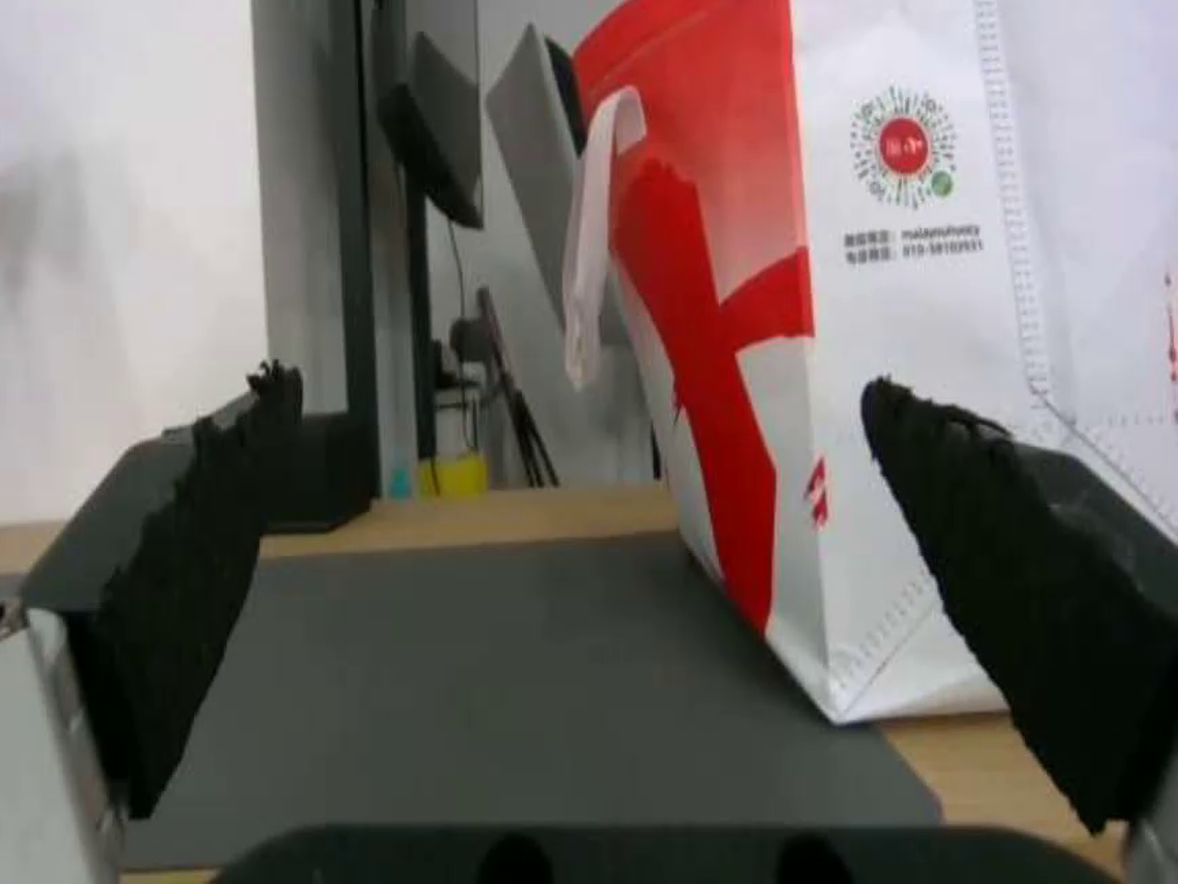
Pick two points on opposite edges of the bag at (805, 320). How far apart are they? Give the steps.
True size ≈ 23.3 cm
Edge pixels: (566, 357), (1038, 284)
Size in the image = sqrt((1038 - 566)^2 + (357 - 284)^2) = 478 px
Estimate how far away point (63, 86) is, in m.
0.893
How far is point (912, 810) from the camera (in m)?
0.232
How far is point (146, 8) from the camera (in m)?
0.887
